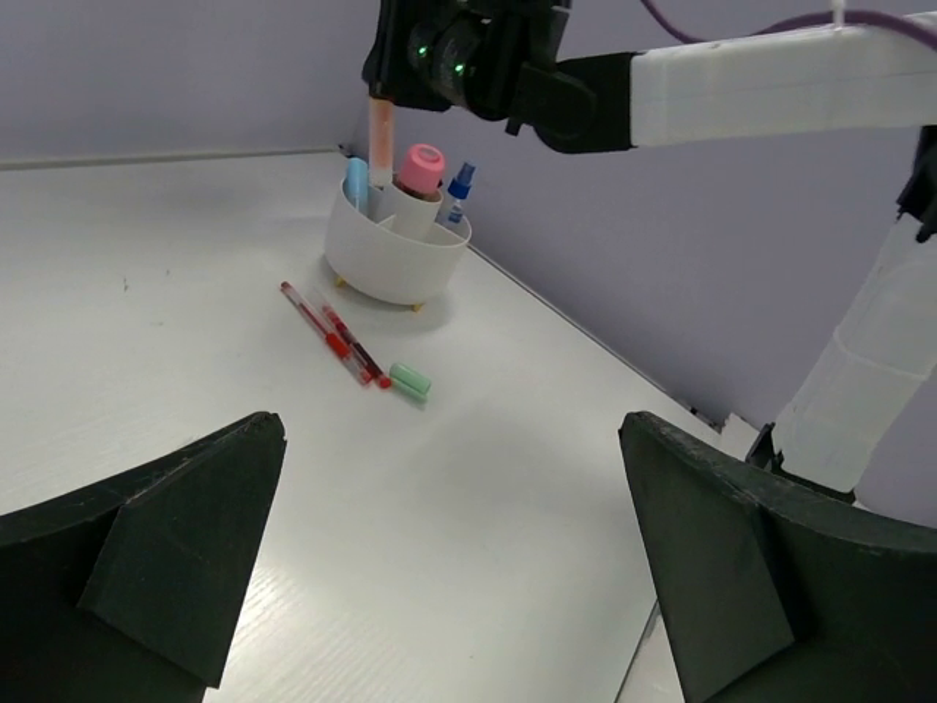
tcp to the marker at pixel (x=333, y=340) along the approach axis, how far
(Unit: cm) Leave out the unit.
27.3
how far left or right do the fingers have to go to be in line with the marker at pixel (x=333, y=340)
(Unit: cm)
left 12.5
